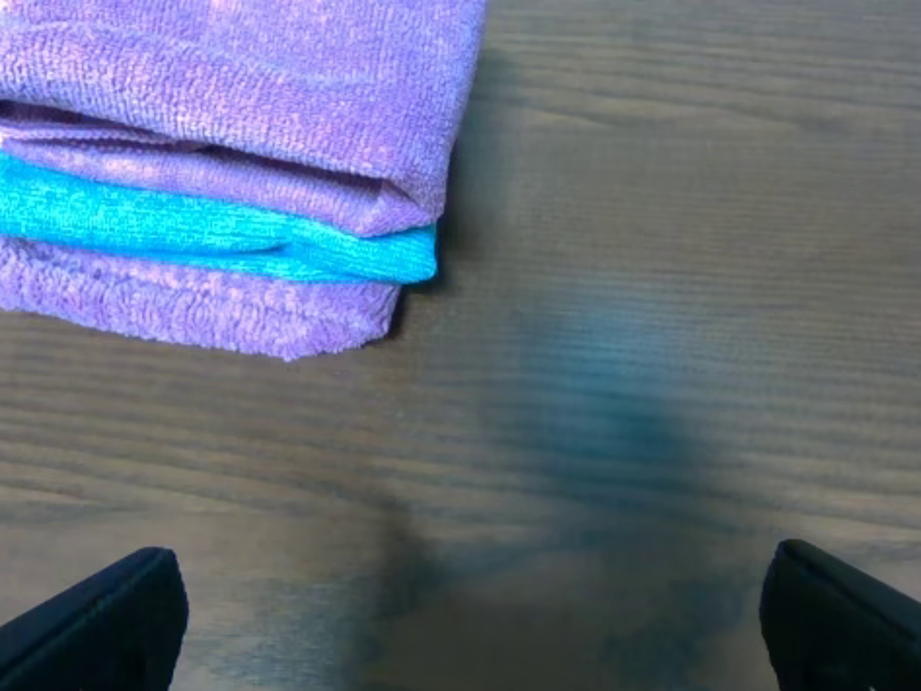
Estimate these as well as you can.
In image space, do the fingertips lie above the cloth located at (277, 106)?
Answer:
no
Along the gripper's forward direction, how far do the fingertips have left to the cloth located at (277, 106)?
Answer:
0.102 m
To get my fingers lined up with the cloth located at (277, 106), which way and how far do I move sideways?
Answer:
left 0.047 m
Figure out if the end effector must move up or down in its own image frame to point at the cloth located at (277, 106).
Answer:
up
